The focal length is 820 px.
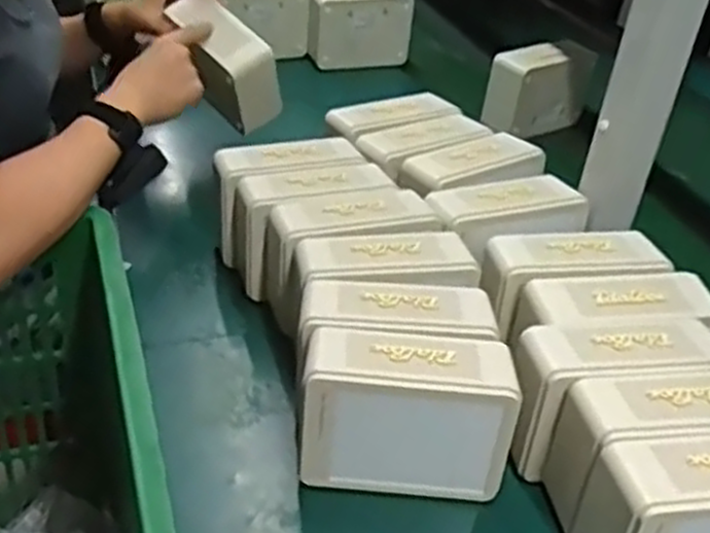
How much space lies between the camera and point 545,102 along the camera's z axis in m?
1.040

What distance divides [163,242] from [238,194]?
165 millimetres

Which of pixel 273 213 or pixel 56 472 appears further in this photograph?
pixel 56 472

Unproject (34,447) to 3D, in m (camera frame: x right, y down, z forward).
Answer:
(-0.333, 0.188, 0.830)

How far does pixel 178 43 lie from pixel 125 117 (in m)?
0.099

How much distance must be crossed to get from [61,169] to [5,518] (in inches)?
16.34

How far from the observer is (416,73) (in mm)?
1190

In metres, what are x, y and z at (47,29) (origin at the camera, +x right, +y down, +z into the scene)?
(-0.304, -0.234, 0.796)

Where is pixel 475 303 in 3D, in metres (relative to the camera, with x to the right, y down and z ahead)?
(0.085, 0.026, 0.588)

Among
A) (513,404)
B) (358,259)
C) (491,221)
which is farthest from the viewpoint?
(491,221)

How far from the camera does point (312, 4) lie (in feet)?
3.664

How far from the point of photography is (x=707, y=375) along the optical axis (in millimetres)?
544

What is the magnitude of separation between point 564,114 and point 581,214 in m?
0.379

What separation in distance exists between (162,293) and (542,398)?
1.095 ft

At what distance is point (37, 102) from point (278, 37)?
43.7 cm

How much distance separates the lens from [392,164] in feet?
2.498

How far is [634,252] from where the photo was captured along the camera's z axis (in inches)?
25.76

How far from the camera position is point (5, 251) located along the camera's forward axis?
24.41 inches

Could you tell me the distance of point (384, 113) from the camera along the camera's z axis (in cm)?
83.0

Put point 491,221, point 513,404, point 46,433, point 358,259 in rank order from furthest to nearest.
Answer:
point 46,433 → point 491,221 → point 358,259 → point 513,404

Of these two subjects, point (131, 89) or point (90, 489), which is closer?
point (131, 89)

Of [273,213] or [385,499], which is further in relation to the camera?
[273,213]

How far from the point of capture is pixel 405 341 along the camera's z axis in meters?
0.551
